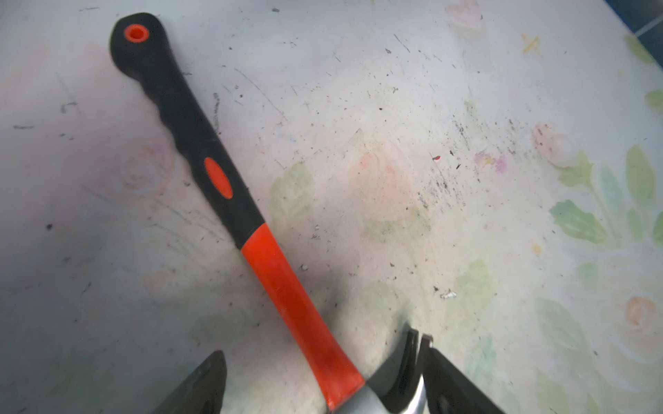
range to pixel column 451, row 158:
17.1 cm
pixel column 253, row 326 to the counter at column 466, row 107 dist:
21.2 cm
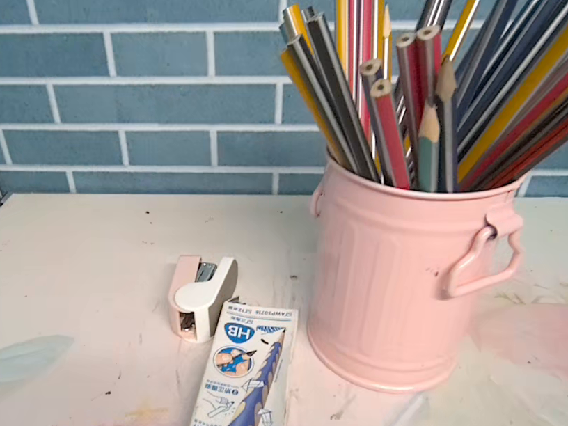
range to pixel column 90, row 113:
40.6 cm
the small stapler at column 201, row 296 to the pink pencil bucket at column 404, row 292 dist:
11.9 cm
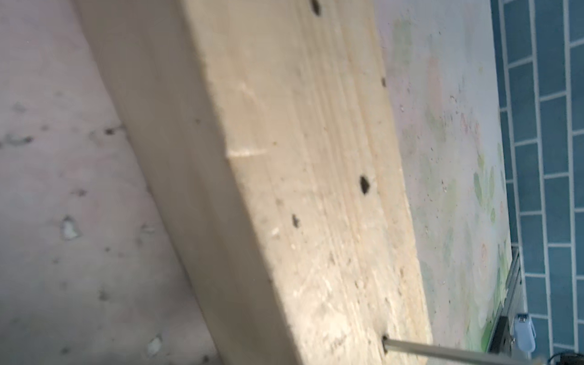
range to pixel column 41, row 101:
7.9 cm
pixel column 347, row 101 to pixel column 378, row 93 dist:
2.2 cm
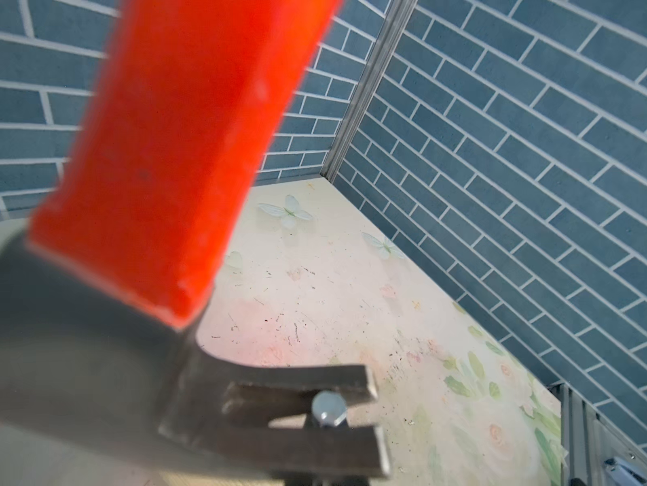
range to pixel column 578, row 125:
45.5 cm
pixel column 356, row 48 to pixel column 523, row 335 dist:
67.9 cm
